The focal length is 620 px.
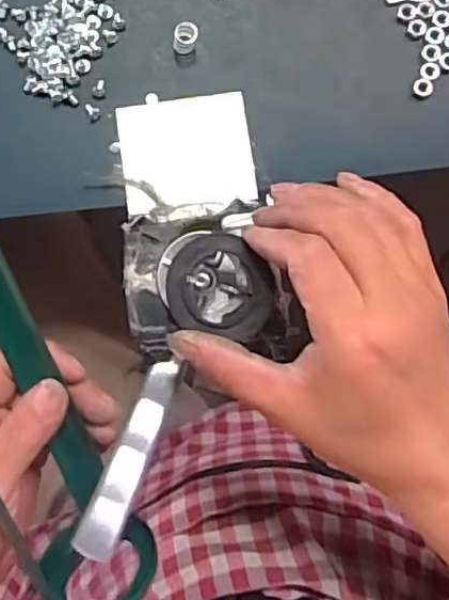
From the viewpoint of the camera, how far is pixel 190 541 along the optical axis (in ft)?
1.310

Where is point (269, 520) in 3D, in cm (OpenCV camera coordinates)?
(2.2, 12.1, 40.4)

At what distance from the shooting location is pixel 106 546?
0.271 meters

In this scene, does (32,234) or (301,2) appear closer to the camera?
(301,2)

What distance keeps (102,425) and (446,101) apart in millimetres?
249

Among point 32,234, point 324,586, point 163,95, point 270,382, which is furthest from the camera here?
point 32,234

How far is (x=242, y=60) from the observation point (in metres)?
0.335

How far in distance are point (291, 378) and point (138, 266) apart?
0.298 feet

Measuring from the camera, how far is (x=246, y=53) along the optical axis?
33.6 cm

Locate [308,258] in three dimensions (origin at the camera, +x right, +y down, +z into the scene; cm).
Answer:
(3.2, -1.9, 25.6)

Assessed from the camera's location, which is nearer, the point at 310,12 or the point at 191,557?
the point at 310,12

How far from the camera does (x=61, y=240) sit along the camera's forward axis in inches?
20.57

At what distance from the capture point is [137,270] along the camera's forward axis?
30.9 cm

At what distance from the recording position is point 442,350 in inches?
10.85

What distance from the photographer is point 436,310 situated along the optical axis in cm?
27.5

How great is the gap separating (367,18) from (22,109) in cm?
20.3

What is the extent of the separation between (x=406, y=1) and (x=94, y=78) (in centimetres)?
18.2

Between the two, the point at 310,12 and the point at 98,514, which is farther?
the point at 310,12

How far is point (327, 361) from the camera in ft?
0.843

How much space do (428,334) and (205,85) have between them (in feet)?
0.564

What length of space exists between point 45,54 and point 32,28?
0.018m

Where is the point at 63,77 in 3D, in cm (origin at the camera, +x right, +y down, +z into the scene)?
(-9.1, -12.5, 32.4)

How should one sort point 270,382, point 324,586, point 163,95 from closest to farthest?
point 270,382 → point 163,95 → point 324,586
